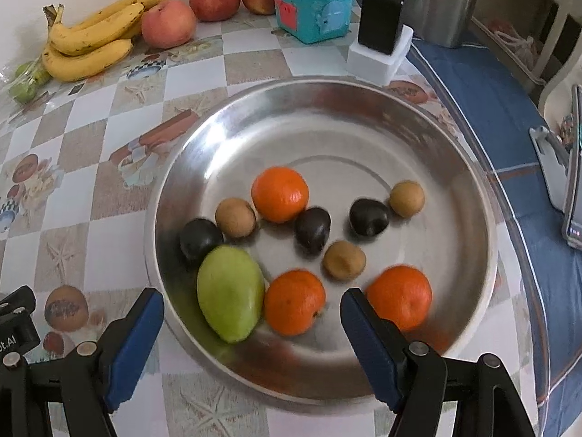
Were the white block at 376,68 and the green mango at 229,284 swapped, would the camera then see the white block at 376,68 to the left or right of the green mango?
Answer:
Left
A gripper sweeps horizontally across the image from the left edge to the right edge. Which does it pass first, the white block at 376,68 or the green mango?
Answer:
The green mango
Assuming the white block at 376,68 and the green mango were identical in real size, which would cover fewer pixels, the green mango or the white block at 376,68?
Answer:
The white block
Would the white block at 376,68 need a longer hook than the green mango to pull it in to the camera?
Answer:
Yes
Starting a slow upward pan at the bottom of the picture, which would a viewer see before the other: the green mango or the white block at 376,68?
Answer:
The green mango
